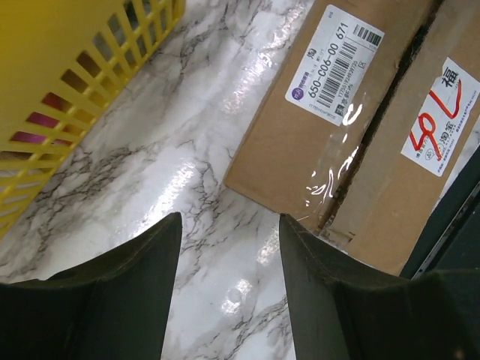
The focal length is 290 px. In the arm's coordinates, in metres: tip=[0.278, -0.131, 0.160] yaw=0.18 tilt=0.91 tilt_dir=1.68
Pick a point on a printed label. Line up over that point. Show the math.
Printed label: pixel (343, 45)
Where the gripper would land: (223, 206)
Gap right in the image ≈ 0.083 m
Gap up in the image ≈ 0.118 m
Image right, in the arm's axes = (cos(yaw), sin(yaw)) = (cos(0.18), sin(0.18)) = (0.984, 0.179)
Image up, in the arm's axes = (-sin(yaw), cos(yaw)) = (-0.179, 0.984)
Move = gap right × image right + gap up × image up = 0.083 × (0.984, 0.179) + 0.118 × (-0.179, 0.984) = (0.061, 0.131) m
New position = tip + move = (0.278, -0.131) + (0.061, 0.131) = (0.339, 0.000) m
Distance to move = √(0.061² + 0.131²) = 0.145 m
Lined up already (within 0.02 m)? 0.145 ≥ 0.02, so no
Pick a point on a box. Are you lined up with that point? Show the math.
Box: pixel (290, 165)
Where the gripper would land: (223, 206)
Gap right in the image ≈ 0.045 m
Gap up in the image ≈ 0.034 m
Image right, in the arm's axes = (cos(yaw), sin(yaw)) = (cos(0.18), sin(0.18)) = (0.984, 0.179)
Image up, in the arm's axes = (-sin(yaw), cos(yaw)) = (-0.179, 0.984)
Move = gap right × image right + gap up × image up = 0.045 × (0.984, 0.179) + 0.034 × (-0.179, 0.984) = (0.038, 0.042) m
New position = tip + move = (0.278, -0.131) + (0.038, 0.042) = (0.316, -0.089) m
Distance to move = √(0.038² + 0.042²) = 0.057 m
Lined up (within 0.02 m)? 0.057 ≥ 0.02, so no
